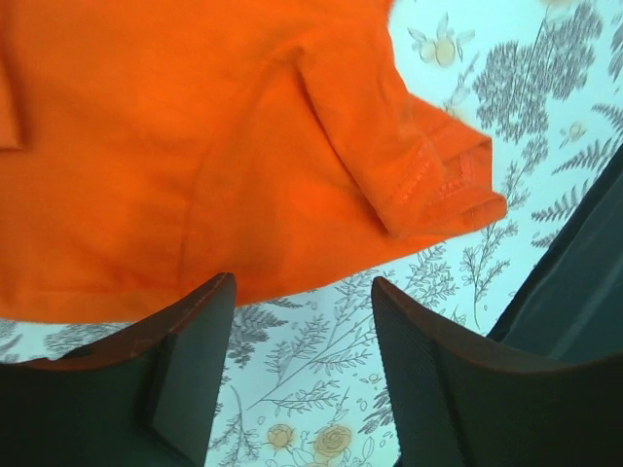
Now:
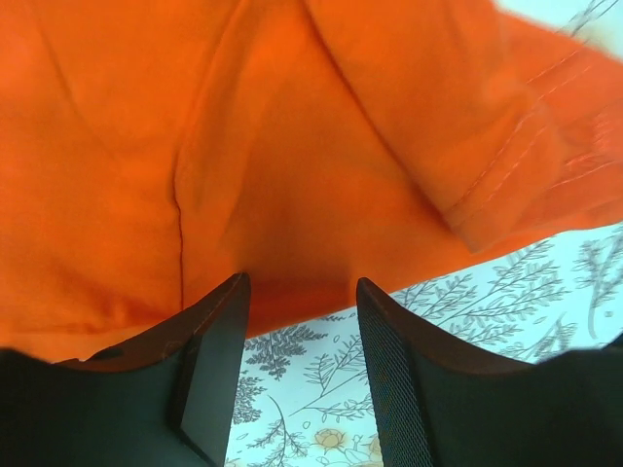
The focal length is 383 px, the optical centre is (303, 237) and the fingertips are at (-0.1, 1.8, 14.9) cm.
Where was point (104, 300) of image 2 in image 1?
[117, 270]
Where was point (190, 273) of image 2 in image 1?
[189, 255]
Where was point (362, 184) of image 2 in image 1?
[324, 192]
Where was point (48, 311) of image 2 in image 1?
[67, 275]
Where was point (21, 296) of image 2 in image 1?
[45, 262]
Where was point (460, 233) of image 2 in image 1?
[388, 222]
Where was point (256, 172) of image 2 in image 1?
[254, 176]
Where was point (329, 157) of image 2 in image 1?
[304, 171]
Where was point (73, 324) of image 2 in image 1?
[89, 286]
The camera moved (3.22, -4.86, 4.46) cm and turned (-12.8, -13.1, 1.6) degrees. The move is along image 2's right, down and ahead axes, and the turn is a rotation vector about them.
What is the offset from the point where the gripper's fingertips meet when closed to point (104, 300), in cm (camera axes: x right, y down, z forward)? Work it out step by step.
In image 1: (117, 270)
Lens distortion: small
Without the rotation = (117, 270) rotated by (12.8, 13.1, -1.6) degrees = (215, 188)
Parallax in y = 188 − 300 = -112 px
Pixels from centre = 188 − 237 = -49 px
Depth = (focal length × move down − pixels from centre × move ahead) ÷ parallax = (383 × (-4.86) − (-49) × 4.46) ÷ (-112) = (-1861.38 − (-218.54)) ÷ (-112) = -1642.84 ÷ (-112) = 14.7 cm
Right of the camera = (x − centre x) × depth ÷ focal length = (104 − 303) × 14.7 ÷ 383 = -7.6 cm
Down from the camera = (y − centre y) × depth ÷ focal length = (300 − 237) × 14.7 ÷ 383 = 2.4 cm
From the fingertips = (right, down, depth) − fingertips = (-7.6, 2.4, 14.7) − (-0.1, 1.8, 14.9) = (-7.5, 0.6, -0.2) cm
Between the fingers? no
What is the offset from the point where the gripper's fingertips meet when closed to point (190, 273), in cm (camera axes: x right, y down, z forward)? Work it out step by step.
In image 1: (189, 255)
Lens distortion: small
Without the rotation = (189, 255) rotated by (12.8, 13.1, -1.6) degrees = (279, 171)
Parallax in y = 171 − 273 = -102 px
Pixels from centre = 171 − 237 = -66 px
Depth = (focal length × move down − pixels from centre × move ahead) ÷ parallax = (383 × (-4.86) − (-66) × 4.46) ÷ (-102) = (-1861.38 − (-294.36)) ÷ (-102) = -1567.02 ÷ (-102) = 15.4 cm
Right of the camera = (x − centre x) × depth ÷ focal length = (190 − 303) × 15.4 ÷ 383 = -4.5 cm
Down from the camera = (y − centre y) × depth ÷ focal length = (273 − 237) × 15.4 ÷ 383 = 1.4 cm
From the fingertips = (right, down, depth) − fingertips = (-4.5, 1.4, 15.4) − (-0.1, 1.8, 14.9) = (-4.4, -0.4, 0.5) cm
Between the fingers? maybe
